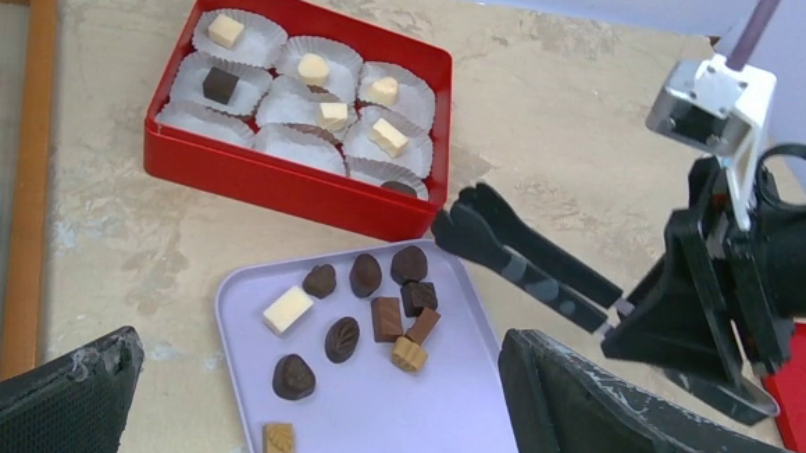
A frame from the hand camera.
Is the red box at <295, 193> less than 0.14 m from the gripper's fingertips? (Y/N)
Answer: N
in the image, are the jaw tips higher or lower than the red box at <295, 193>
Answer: lower
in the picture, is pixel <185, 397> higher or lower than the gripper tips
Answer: lower
